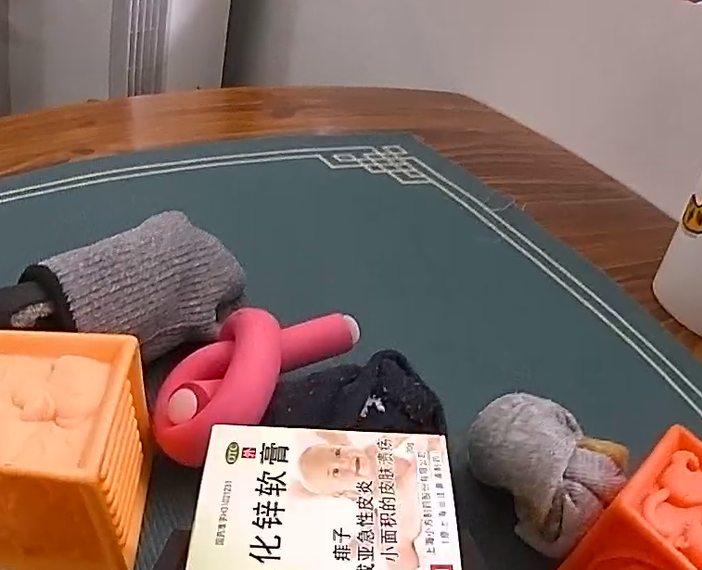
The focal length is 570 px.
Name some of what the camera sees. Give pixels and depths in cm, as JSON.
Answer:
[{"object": "pink foam twist", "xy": [237, 382], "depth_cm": 16.2}, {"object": "grey sock roll", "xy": [145, 280], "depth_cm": 18.9}, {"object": "dark sock", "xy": [367, 391], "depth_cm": 16.5}, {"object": "grey sock ball", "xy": [543, 475], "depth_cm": 15.1}]

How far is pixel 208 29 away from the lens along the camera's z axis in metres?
1.160

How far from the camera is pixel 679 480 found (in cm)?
14.2

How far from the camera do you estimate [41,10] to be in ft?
3.377

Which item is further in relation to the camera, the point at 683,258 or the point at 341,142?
the point at 341,142

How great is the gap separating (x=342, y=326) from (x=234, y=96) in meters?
0.437

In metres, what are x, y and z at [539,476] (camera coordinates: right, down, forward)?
(0.055, 0.053, 0.151)

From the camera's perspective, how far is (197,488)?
175 mm

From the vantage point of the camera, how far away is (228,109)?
525mm

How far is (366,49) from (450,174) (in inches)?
23.27

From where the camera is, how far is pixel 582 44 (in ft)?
1.913

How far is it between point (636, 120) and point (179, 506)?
1.901 ft

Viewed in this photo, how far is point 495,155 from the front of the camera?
539mm

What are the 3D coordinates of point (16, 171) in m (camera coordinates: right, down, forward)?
(-0.245, -0.095, 0.370)

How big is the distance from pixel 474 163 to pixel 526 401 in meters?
0.357

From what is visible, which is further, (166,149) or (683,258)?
(166,149)

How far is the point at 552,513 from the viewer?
5.83 inches

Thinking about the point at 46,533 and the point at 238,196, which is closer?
the point at 46,533
